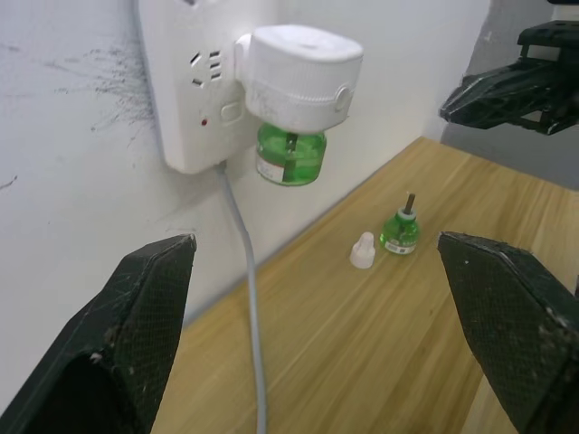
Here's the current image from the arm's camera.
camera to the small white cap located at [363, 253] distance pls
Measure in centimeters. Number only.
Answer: 38.1
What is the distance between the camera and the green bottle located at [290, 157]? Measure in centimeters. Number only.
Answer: 19.5
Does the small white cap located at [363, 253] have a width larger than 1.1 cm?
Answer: yes
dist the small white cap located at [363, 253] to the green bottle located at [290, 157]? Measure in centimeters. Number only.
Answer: 21.4
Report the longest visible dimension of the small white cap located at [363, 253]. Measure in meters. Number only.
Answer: 0.038
